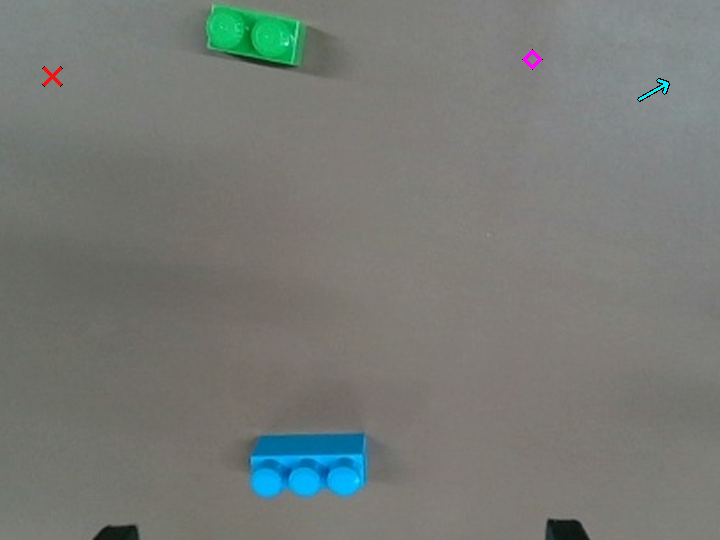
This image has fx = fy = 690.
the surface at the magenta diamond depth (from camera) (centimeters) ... 51.3
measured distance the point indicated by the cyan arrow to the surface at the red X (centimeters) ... 47.5
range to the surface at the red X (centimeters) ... 54.0
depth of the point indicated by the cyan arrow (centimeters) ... 51.1
